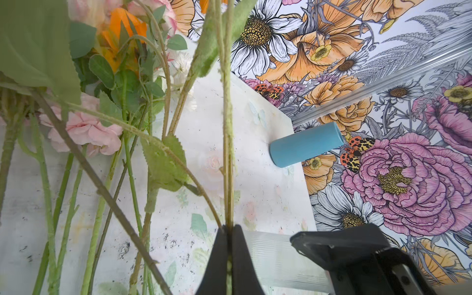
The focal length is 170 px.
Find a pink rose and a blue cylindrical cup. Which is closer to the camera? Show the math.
Pink rose: at (136, 10), depth: about 24.9 cm
Blue cylindrical cup: at (302, 145), depth: about 52.9 cm
Comparison: 24.9 < 52.9
Answer: pink rose
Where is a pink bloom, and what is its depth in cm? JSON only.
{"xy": [413, 177], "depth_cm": 60.4}
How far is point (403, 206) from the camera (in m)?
0.607
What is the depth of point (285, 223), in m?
0.534
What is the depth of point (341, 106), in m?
0.813
